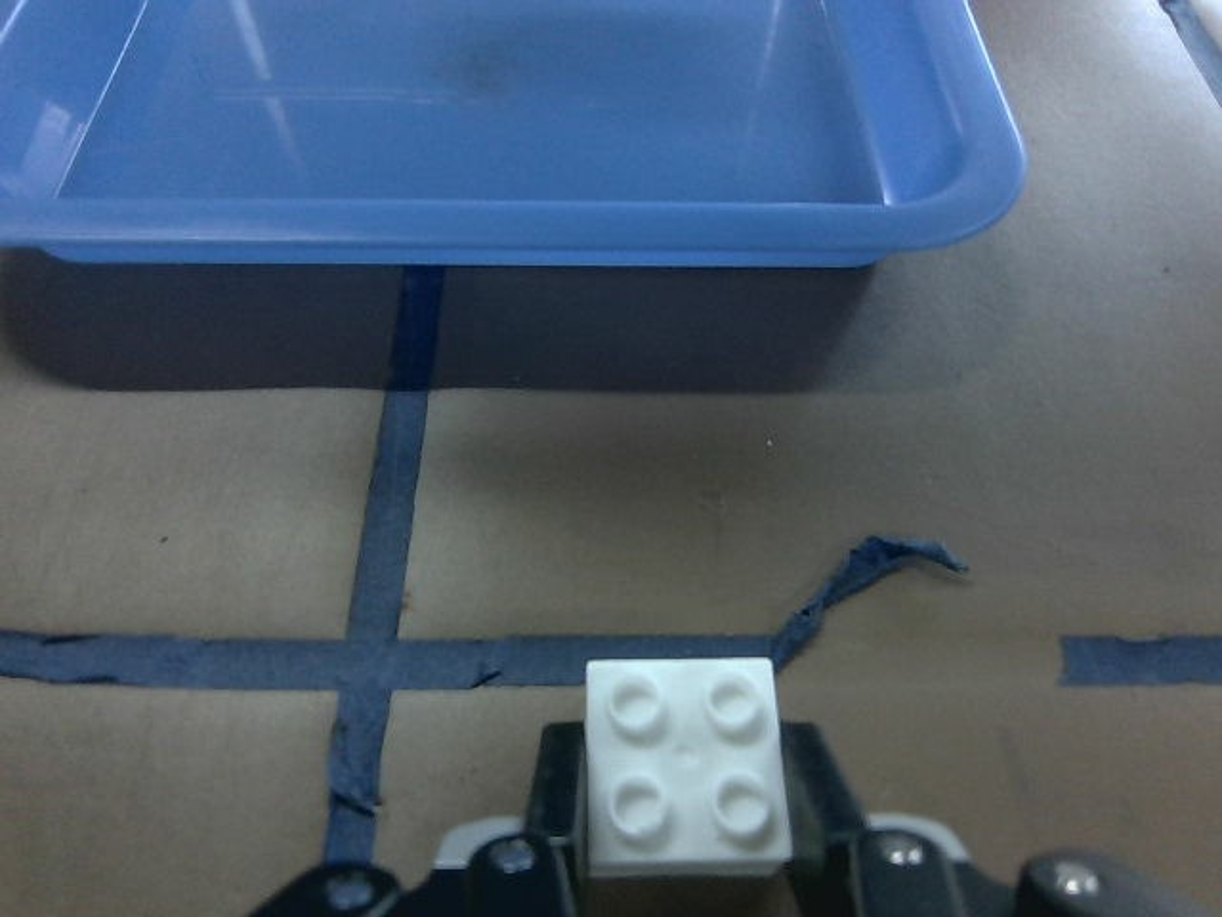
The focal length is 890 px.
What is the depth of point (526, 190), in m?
0.238
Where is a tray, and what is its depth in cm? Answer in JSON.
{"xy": [379, 132], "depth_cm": 24.8}
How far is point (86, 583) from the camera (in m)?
0.177
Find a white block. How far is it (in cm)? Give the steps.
Location: (684, 768)
Endpoints: (686, 662), (689, 874)
Apparent span = √((689 - 686)² + (874 - 662)²) = 212 px
Actual span ≈ 3.2 cm
Distance = focal length · actual span / apparent span = 890 · 3.2 / 212 = 13.4 cm
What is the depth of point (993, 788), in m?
0.162
